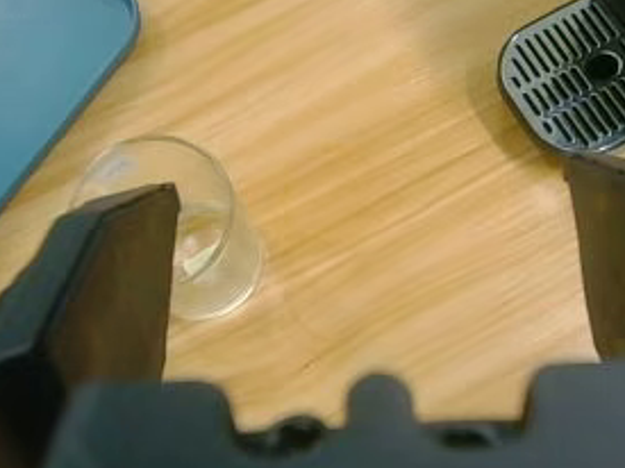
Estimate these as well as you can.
Looking at the point at x=528, y=101 and the point at x=10, y=117, the camera sits closer to the point at x=528, y=101.
The point at x=489, y=169 appears at a camera distance of 36.3 cm.
The estimated distance from the point at x=489, y=169 to the point at x=10, y=117 is 27.8 cm.
Taking depth into account, the point at x=462, y=121 and the point at x=369, y=139 are 5.3 cm apart.
Looking through the camera, the point at x=369, y=139 is about 37.8 cm away.
In this image, the depth of the point at x=462, y=121 is roughly 37.3 cm.
The direct distance between the point at x=594, y=5 and the point at x=528, y=101 works out to 6.6 cm.
